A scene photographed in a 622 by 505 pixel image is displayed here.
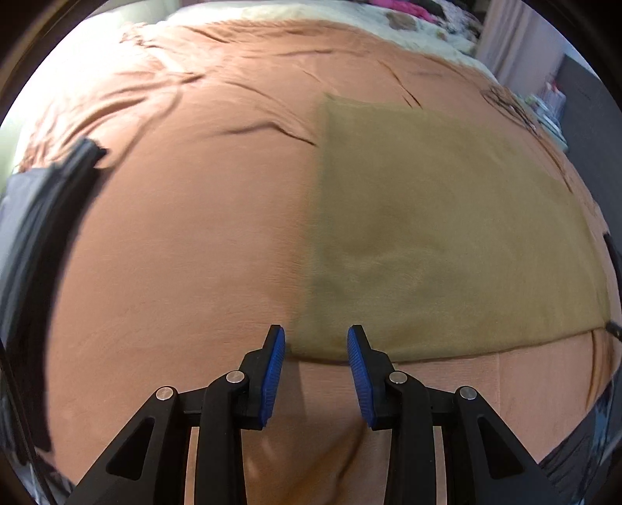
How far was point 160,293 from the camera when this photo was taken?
135 millimetres

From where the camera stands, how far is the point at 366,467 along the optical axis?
0.321 ft

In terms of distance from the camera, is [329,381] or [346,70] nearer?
[329,381]

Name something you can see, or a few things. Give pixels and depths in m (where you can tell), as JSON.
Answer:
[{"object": "orange-brown bedspread", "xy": [187, 241], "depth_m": 0.155}, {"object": "dark garment", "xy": [42, 248]}, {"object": "olive-brown cloth", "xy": [434, 234], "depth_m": 0.174}]

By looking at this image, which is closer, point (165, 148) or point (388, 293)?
point (388, 293)

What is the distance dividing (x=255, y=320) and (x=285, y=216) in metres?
0.078

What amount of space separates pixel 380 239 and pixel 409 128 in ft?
0.647

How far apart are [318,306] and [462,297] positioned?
10.8 cm

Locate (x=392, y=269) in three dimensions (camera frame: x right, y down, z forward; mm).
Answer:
(55, 0, 156)

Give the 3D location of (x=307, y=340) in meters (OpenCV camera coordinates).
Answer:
(-0.002, 0.040, 0.130)

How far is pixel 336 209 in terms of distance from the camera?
17.7 centimetres

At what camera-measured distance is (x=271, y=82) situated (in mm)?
306

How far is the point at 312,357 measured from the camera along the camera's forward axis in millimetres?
127

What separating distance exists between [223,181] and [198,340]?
13.0cm

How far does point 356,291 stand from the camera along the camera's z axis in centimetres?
14.7

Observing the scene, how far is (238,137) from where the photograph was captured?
21.7 centimetres

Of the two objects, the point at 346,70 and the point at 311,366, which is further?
the point at 346,70

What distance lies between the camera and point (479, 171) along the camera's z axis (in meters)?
0.229
